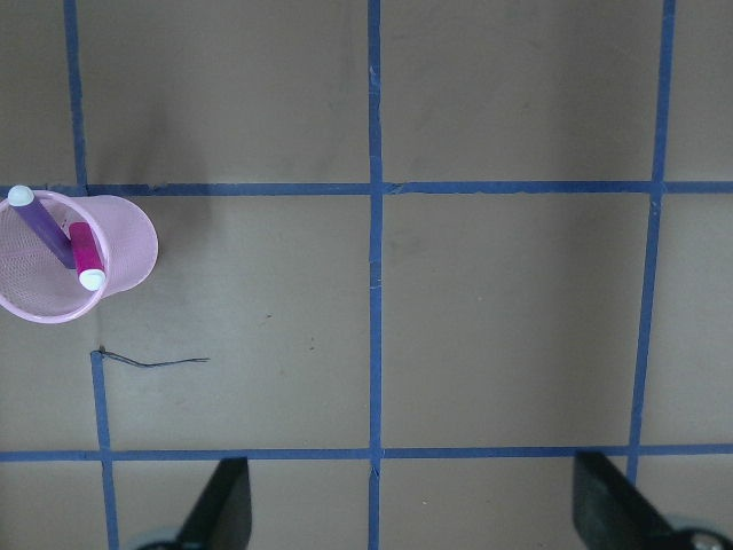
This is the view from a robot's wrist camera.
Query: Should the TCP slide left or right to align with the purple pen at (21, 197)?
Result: left
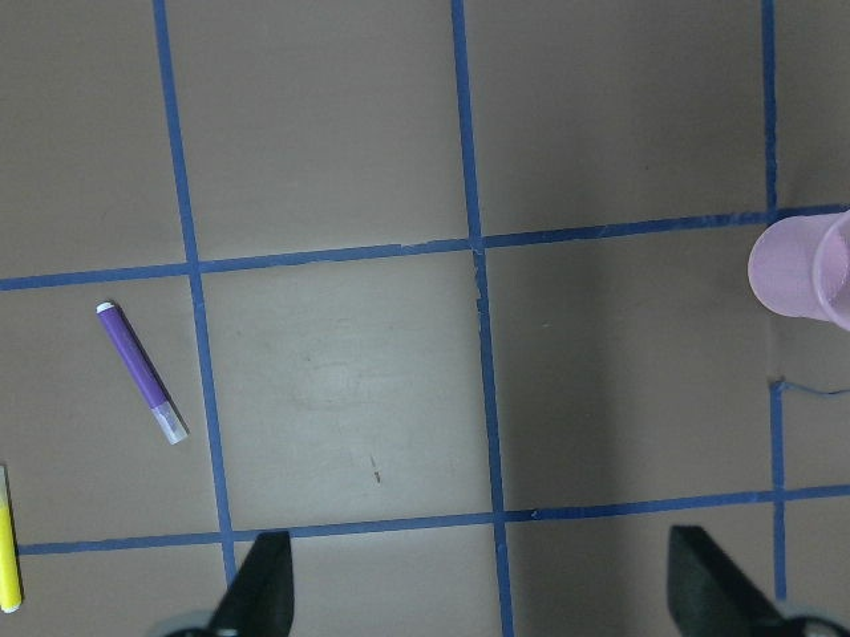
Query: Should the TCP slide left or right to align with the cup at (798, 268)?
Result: right
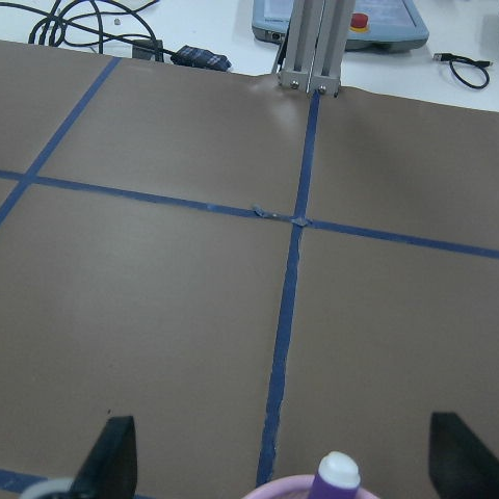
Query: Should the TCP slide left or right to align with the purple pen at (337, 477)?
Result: right
